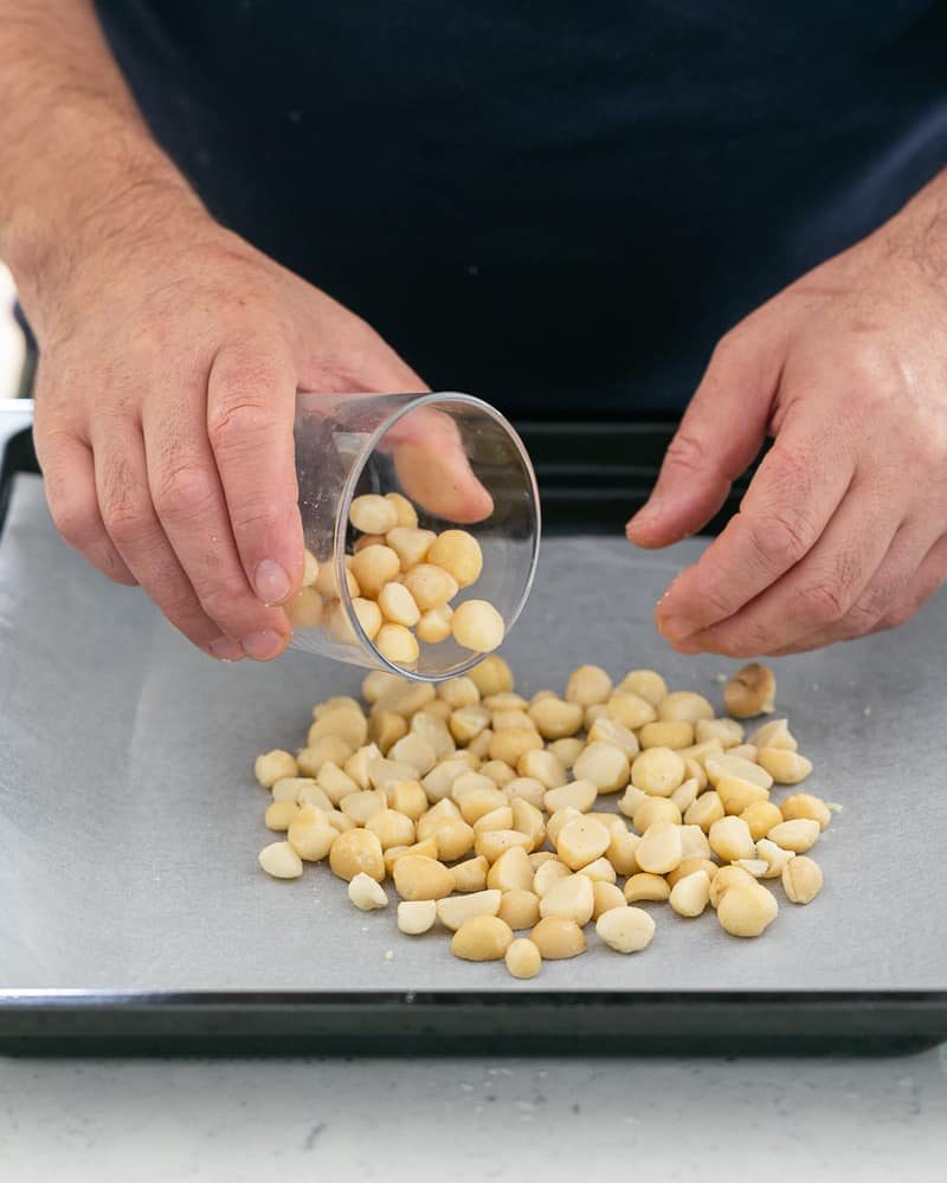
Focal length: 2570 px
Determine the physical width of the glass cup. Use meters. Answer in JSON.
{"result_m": 0.07}
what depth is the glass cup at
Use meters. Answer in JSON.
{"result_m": 0.68}
